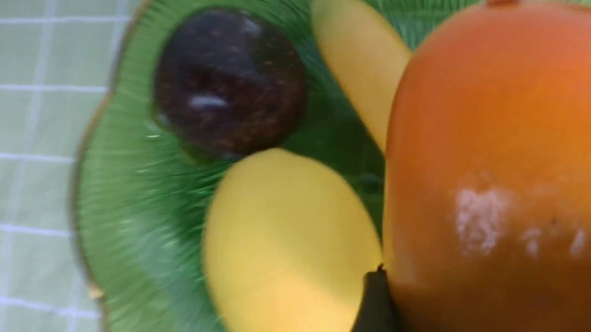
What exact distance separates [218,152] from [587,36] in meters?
0.158

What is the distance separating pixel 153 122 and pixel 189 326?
0.096 metres

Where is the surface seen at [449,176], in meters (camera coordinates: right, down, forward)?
(0.026, 0.002, 0.083)

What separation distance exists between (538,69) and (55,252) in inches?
10.77

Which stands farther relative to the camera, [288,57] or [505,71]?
[288,57]

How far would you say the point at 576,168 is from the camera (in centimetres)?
7.3

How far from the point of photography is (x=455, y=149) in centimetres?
8.3

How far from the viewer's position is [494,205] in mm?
78

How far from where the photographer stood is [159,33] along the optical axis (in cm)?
23.8

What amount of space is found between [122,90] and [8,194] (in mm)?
117

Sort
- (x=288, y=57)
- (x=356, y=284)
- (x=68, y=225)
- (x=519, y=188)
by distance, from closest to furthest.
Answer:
(x=519, y=188) → (x=356, y=284) → (x=288, y=57) → (x=68, y=225)

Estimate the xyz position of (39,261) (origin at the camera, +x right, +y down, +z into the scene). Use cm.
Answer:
(-14.0, 5.3, 28.7)

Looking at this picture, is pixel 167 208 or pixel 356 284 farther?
pixel 167 208

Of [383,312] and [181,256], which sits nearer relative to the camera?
[383,312]

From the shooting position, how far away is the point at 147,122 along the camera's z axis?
243 mm

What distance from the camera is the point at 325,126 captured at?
244 millimetres

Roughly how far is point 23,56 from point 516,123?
313 mm

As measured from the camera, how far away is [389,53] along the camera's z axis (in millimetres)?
183

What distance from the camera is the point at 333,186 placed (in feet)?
0.577

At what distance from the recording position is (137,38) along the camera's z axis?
9.38 inches

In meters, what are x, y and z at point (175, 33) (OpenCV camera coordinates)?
(-0.048, -0.053, 0.210)

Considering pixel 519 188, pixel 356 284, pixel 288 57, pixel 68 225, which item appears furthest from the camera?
pixel 68 225

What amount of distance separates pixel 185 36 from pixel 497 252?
16.3 centimetres
